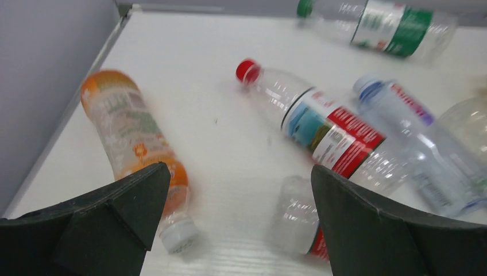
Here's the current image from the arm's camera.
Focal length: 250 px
<question>Is the gap between the fingertips and the white-labelled bottle at (x=344, y=143) smaller than 300 millimetres? Yes or no?</question>
<answer>yes</answer>
